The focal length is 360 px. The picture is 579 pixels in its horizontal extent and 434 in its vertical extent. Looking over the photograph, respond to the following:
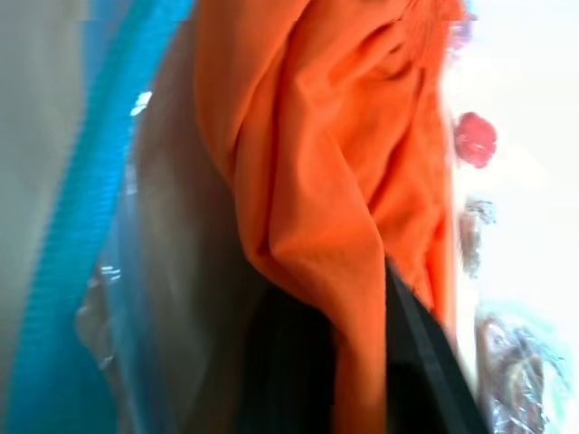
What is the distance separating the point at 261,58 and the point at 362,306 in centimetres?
4.5

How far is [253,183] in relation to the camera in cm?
5.9

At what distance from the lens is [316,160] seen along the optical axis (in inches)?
2.42

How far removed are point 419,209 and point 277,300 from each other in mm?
60

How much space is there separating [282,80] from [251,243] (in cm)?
2.8

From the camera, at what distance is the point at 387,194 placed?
10.1 centimetres

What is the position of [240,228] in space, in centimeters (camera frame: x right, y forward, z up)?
(-0.8, 6.3, -0.2)

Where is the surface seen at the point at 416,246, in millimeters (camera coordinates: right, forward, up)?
(35, 96, -8)

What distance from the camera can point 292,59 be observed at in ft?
0.214

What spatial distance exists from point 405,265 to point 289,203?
0.157 ft

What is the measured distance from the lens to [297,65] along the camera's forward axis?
2.55 inches

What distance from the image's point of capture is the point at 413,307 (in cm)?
5.8

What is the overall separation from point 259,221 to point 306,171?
0.011 m

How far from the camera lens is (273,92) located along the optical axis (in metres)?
0.060

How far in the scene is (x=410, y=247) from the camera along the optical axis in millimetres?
94

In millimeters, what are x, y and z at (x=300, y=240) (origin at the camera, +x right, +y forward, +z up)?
(3, 58, -4)

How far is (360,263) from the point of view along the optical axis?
0.200 ft

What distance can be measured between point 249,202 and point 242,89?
0.061 ft
